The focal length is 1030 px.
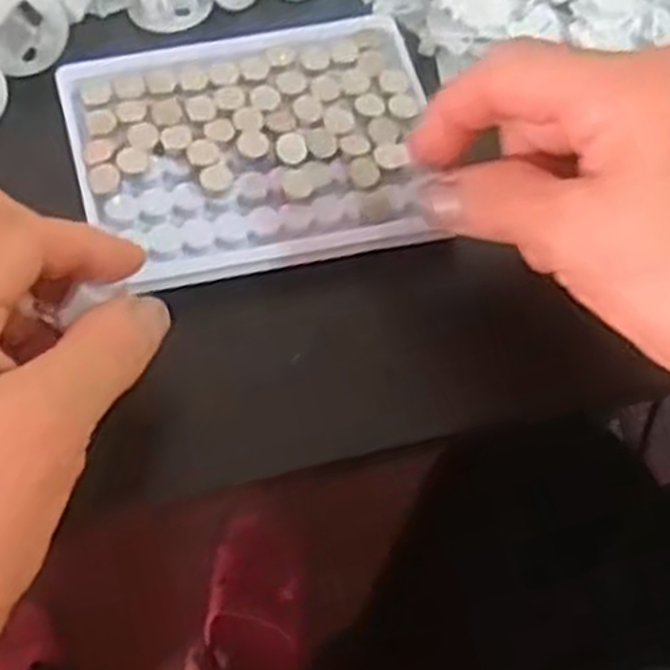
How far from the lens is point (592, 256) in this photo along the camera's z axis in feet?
0.941

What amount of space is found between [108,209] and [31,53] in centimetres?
7.9

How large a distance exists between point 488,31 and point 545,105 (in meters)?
0.130

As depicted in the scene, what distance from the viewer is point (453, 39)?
16.13 inches

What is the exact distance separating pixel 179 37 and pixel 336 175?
0.095 meters

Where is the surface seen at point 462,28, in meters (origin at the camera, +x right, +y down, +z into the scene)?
(0.048, -0.118, 0.409)

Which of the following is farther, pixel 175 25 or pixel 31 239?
pixel 175 25

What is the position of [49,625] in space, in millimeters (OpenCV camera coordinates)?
(-283, 289, 988)

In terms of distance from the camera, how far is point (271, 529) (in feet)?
3.530

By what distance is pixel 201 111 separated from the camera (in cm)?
37.0

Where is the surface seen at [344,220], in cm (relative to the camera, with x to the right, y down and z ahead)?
(0.3, -3.9, 36.0)

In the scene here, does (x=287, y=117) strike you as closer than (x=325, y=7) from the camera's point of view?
Yes

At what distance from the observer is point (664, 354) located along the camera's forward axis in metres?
0.289

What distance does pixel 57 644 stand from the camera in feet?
3.249

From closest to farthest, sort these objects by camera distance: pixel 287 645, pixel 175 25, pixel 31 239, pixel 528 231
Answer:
pixel 31 239 → pixel 528 231 → pixel 175 25 → pixel 287 645

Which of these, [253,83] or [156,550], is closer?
[253,83]

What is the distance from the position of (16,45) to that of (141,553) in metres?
0.750

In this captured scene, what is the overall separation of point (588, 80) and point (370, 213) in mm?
100

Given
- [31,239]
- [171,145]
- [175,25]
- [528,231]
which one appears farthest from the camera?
[175,25]

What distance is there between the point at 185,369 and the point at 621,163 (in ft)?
0.586

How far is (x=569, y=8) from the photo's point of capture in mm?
414

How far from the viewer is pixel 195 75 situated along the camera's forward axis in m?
0.378

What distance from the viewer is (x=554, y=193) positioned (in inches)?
11.39
